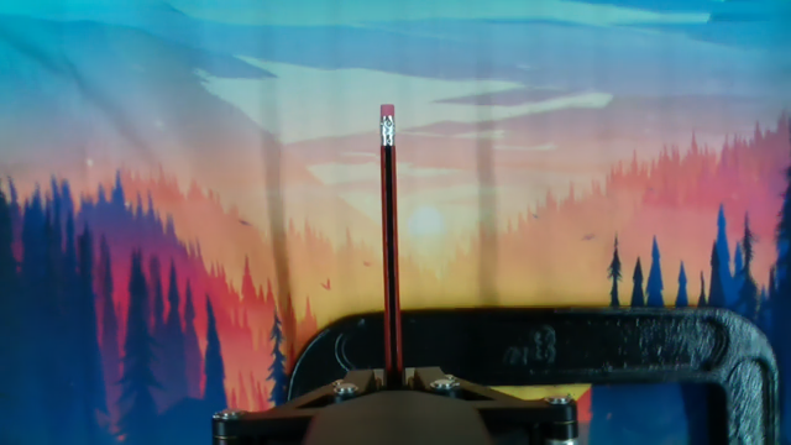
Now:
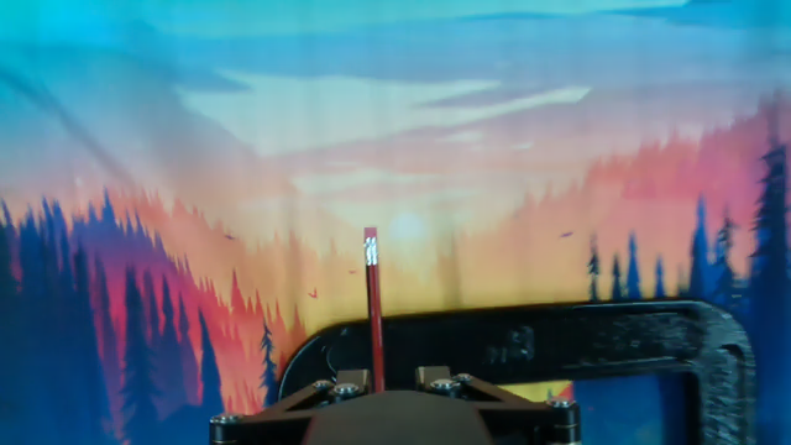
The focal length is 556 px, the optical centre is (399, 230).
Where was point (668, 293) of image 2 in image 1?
[690, 301]
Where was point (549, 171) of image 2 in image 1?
[571, 171]
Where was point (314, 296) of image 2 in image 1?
[327, 287]
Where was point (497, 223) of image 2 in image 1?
[517, 221]
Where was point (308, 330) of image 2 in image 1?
[320, 322]
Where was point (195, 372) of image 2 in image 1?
[199, 363]
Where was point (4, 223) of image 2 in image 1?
[9, 201]
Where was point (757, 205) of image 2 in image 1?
[778, 218]
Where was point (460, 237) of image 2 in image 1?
[479, 235]
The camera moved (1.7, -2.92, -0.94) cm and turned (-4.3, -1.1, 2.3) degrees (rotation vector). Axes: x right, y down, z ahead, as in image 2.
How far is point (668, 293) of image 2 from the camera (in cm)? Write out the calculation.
Match in image 1: (690, 301)
Lens distortion: small
With the camera's turn undone = (690, 301) rotated by (4.3, 1.1, -2.3) degrees = (704, 247)
Disparity in y = 247 - 293 = -46 px
Pixels from centre = 247 - 230 = 17 px
Depth = (focal length × move down - pixels from centre × move ahead) / disparity = (556 × (-2.92) - 17 × (-0.94)) / (-46) = (-1623.52 - (-15.98)) / (-46) = -1607.54 / (-46) = 34.9 cm
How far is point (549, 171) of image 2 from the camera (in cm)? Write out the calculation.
Match in image 1: (571, 171)
Lens distortion: small
With the camera's turn undone = (571, 171) rotated by (4.3, 1.1, -2.3) degrees = (581, 121)
Disparity in y = 121 - 171 = -50 px
Pixels from centre = 121 - 230 = -109 px
Depth = (focal length × move down - pixels from centre × move ahead) / disparity = (556 × (-2.92) - (-109) × (-0.94)) / (-50) = (-1623.52 - 102.46) / (-50) = -1725.98 / (-50) = 34.5 cm
